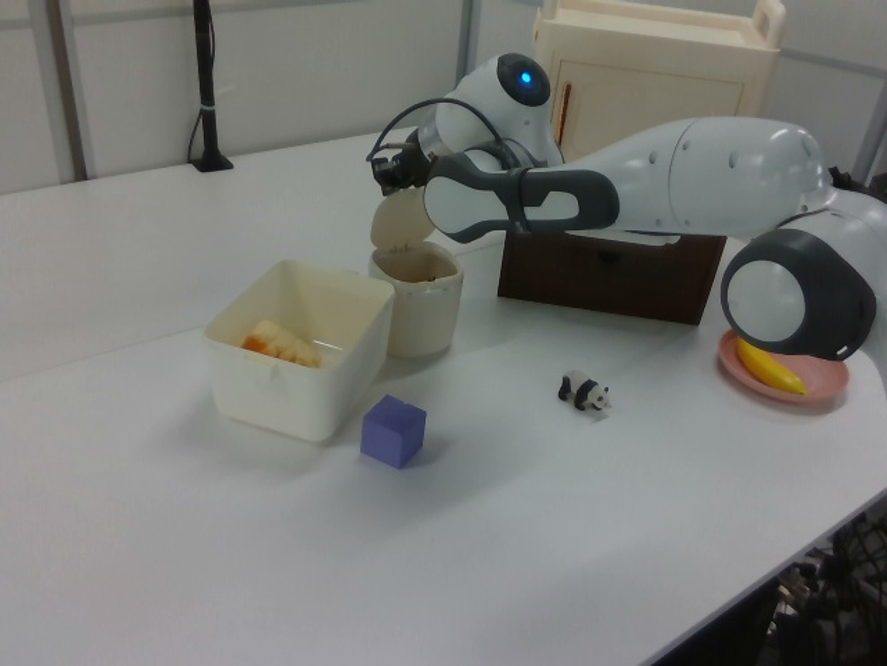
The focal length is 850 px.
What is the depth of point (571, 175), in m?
0.816
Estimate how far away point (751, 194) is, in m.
0.719
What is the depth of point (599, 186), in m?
0.801
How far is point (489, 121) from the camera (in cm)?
95.6
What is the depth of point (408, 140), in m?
1.109
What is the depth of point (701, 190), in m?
0.749
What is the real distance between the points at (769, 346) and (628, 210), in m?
0.198
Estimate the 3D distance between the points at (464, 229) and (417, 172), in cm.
21.0
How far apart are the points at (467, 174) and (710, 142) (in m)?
0.264
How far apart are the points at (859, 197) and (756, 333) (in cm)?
17.4
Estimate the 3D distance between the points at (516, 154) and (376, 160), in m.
0.255
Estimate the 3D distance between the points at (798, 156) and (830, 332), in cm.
15.8
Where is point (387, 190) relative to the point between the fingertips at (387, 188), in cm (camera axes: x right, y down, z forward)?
0.1, 0.7, -1.6
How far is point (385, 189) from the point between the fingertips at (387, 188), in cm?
1.9
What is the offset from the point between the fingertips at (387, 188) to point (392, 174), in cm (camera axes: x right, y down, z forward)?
1.1, -1.1, -5.0
